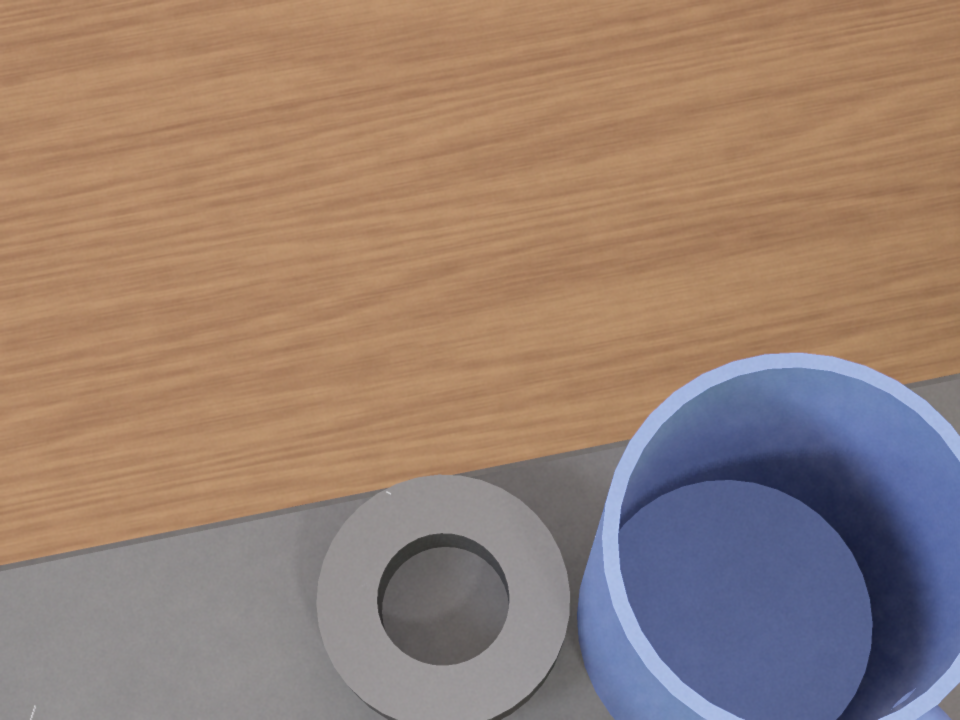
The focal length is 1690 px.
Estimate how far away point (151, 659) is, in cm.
42.3
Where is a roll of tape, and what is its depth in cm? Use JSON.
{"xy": [415, 531], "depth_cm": 41.2}
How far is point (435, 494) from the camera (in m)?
0.415
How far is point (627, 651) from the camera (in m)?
0.327
